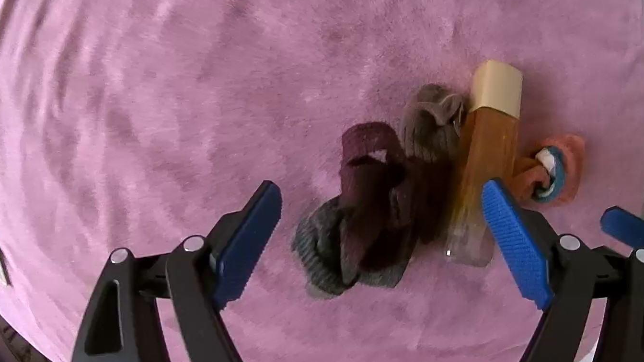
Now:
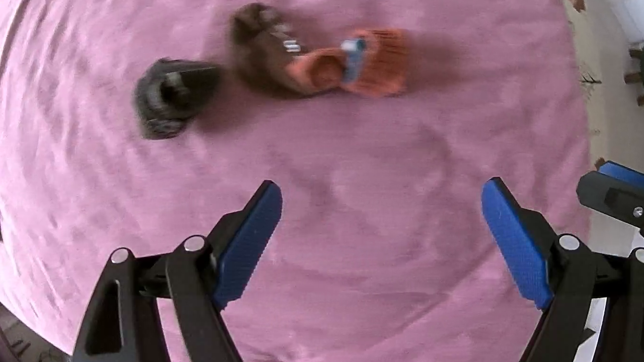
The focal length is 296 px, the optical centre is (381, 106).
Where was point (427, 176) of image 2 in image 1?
hidden
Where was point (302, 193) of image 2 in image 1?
[460, 294]
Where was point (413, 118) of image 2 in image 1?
[557, 214]
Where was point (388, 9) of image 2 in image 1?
[558, 99]
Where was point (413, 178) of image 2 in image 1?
hidden
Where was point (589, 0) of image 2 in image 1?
hidden
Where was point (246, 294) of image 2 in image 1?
out of view
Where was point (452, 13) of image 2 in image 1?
[597, 104]
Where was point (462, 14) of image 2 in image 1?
[602, 105]
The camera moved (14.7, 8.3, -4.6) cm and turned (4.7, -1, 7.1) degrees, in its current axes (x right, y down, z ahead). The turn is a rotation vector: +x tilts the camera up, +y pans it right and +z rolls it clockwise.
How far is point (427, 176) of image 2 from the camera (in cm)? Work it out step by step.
In image 1: hidden, so can't triangulate
Depth ≈ 25.0 cm
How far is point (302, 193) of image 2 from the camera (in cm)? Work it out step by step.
In image 1: (460, 294)
Lens distortion: too large to triangulate
Depth ≈ 22.3 cm
